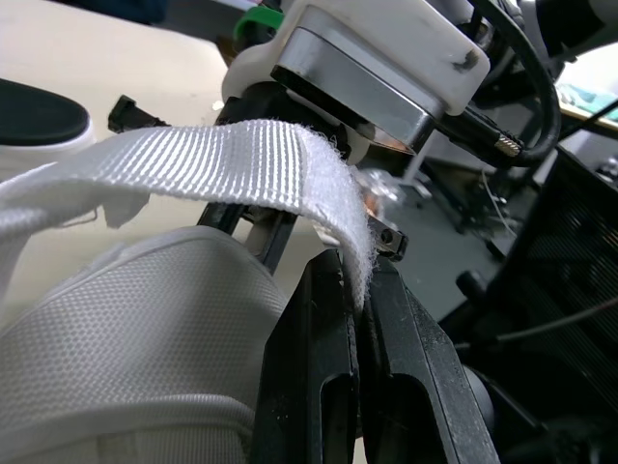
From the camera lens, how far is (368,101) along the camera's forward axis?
0.08 meters

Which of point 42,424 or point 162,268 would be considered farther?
point 162,268

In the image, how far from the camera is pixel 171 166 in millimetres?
66

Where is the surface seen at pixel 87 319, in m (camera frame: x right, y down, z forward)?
(-0.048, 0.019, 0.081)

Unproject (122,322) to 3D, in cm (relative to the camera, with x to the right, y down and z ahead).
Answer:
(-4.1, 2.0, 8.2)

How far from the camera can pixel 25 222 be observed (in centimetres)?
6.2

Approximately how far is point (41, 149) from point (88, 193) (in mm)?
184

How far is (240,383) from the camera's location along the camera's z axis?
79 millimetres

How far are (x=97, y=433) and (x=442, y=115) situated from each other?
0.331ft

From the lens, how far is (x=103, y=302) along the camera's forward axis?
84 millimetres

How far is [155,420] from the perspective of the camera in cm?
7.4

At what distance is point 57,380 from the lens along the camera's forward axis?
0.240ft

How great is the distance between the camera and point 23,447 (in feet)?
0.23

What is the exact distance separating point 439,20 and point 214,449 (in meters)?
0.10

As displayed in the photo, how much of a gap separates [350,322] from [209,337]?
3.6 centimetres

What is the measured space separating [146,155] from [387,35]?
0.181 feet

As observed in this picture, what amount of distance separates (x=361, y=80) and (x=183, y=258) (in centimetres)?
6.0

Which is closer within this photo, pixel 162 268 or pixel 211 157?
pixel 211 157

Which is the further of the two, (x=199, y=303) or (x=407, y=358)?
(x=199, y=303)

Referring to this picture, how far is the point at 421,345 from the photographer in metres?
0.06

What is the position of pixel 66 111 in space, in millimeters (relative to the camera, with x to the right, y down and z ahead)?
(-158, -78, 242)
